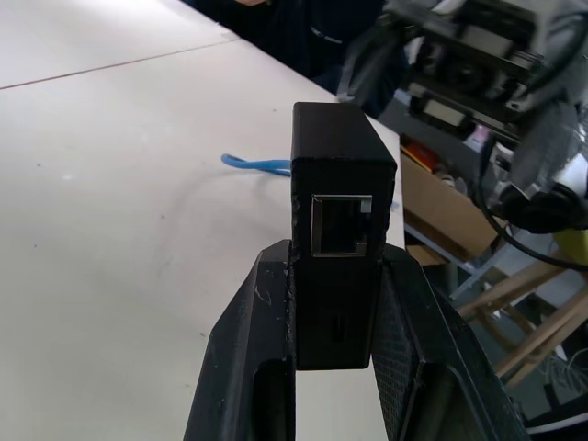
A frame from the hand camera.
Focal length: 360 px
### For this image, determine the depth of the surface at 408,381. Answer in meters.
0.061 meters.

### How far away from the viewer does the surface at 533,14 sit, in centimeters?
13.9 centimeters.

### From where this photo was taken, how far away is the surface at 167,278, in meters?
0.223 meters.

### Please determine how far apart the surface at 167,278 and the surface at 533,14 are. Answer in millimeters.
223 millimeters.

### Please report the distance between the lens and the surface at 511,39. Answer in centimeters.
14.1 centimeters.

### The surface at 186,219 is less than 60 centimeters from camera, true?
Yes.

